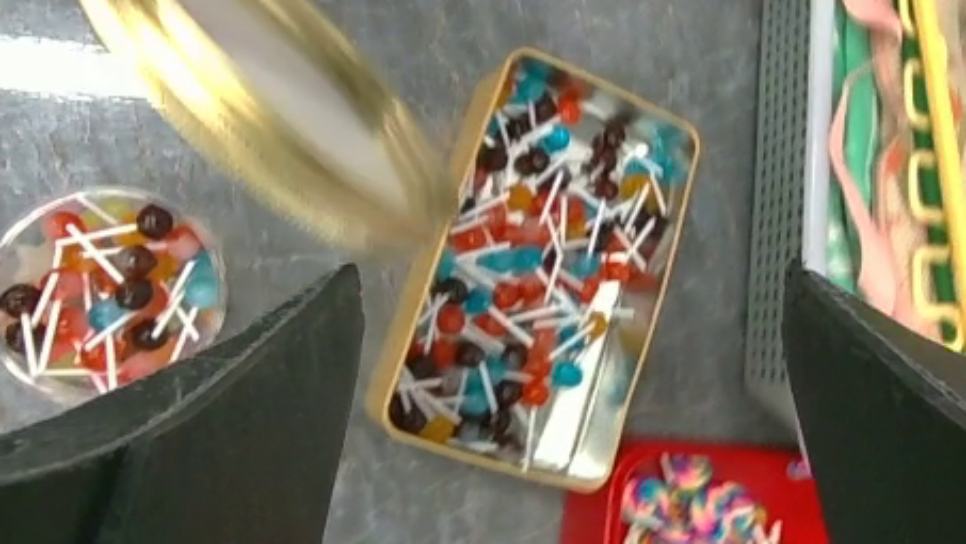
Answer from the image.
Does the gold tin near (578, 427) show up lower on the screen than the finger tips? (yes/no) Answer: yes
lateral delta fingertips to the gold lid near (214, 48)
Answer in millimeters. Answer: left: 53 millimeters
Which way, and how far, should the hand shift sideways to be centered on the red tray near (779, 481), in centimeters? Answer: right: 11.6 centimeters
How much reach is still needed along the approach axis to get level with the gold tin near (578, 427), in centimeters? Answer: 10.4 centimeters
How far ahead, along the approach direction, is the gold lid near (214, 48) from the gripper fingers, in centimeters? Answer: 1.6 centimeters
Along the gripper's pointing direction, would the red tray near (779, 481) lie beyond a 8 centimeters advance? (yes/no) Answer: yes
